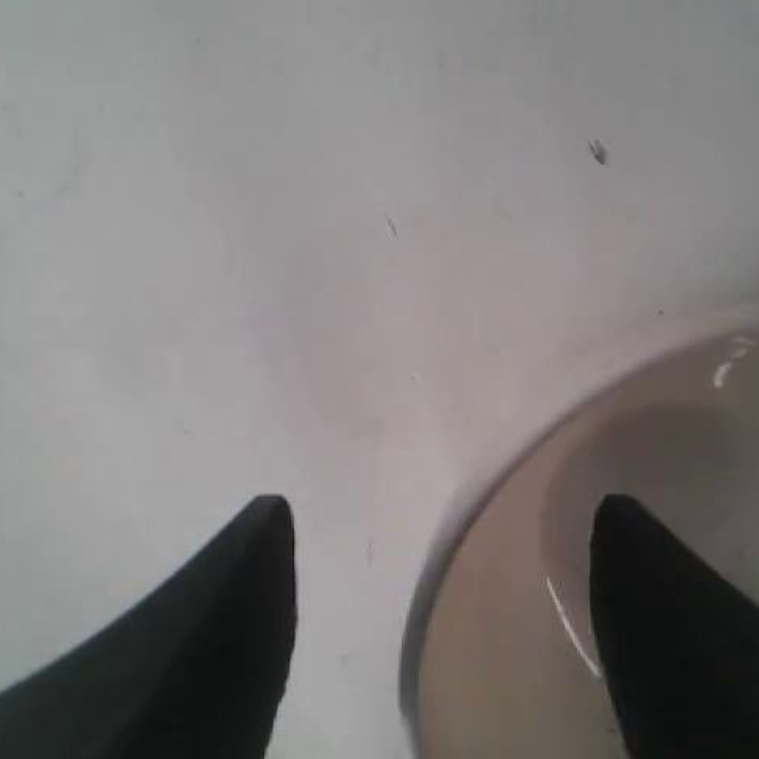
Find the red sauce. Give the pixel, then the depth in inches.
I don't see any red sauce in this image.
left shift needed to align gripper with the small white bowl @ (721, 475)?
no
